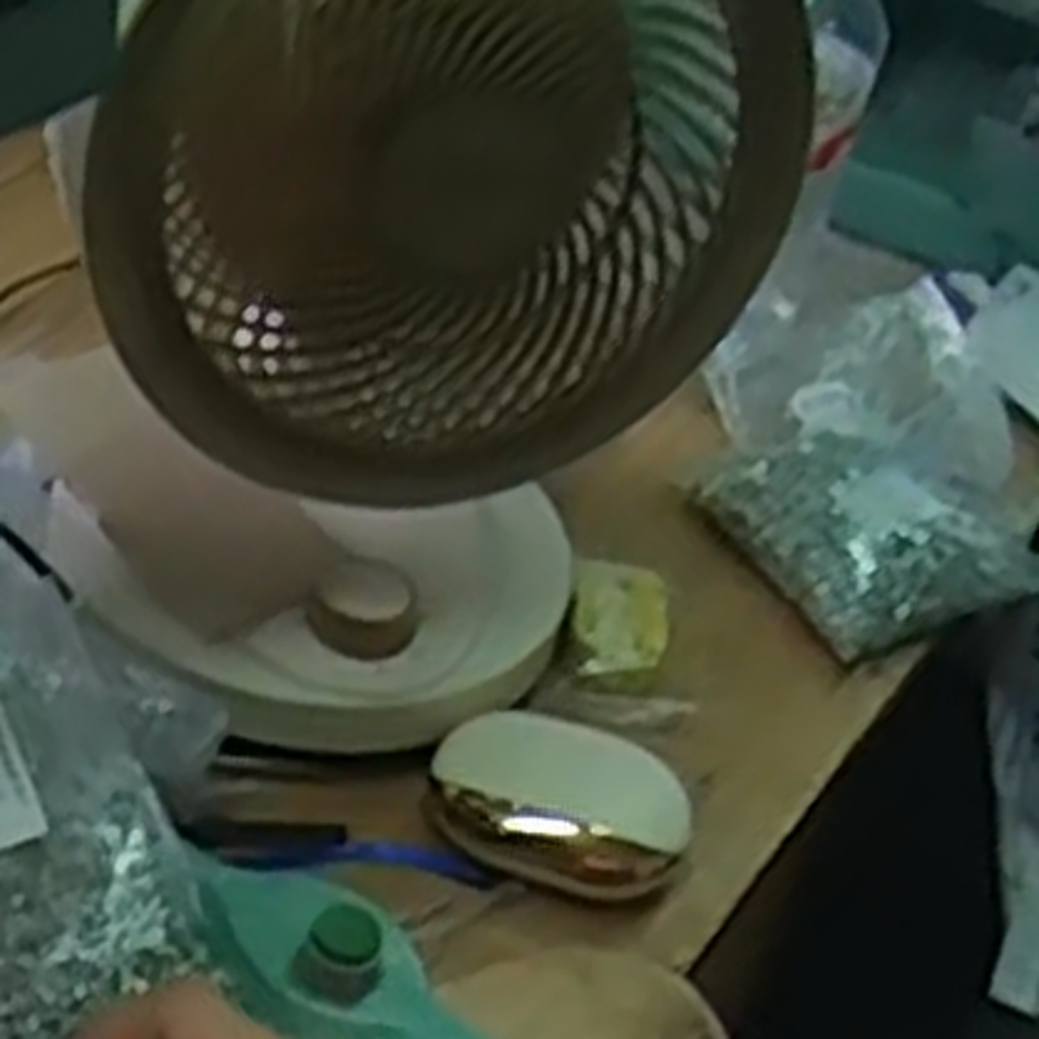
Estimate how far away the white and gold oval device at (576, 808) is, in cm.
67.7
